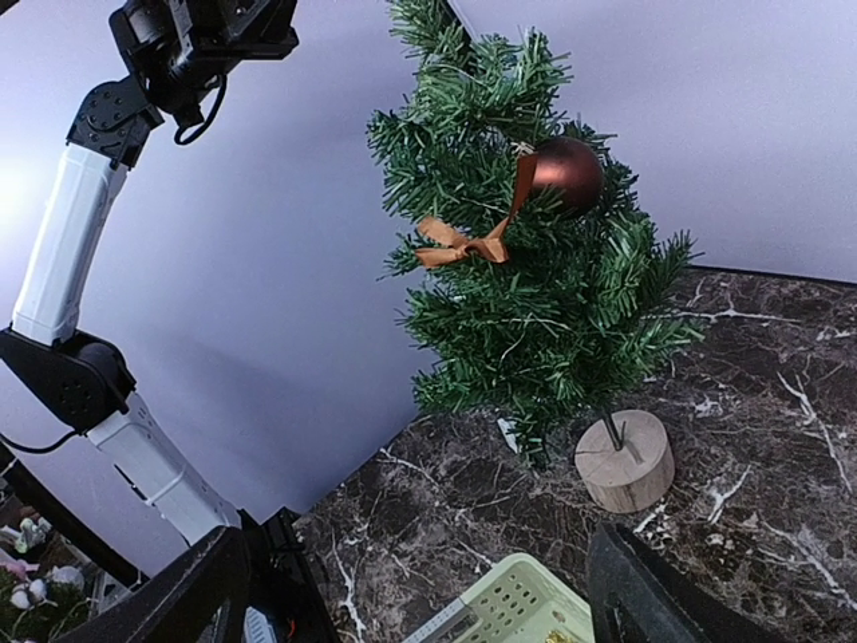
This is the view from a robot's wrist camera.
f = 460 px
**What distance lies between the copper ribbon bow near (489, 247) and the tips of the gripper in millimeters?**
About 161 mm.

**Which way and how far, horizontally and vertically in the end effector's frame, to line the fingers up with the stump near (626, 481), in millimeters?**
Right: 186 mm and down: 199 mm.

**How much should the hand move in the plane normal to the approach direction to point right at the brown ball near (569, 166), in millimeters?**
Right: 80 mm and up: 65 mm.

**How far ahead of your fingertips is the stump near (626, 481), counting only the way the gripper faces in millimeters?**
About 207 mm.

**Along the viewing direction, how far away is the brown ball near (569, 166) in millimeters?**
About 226 mm.

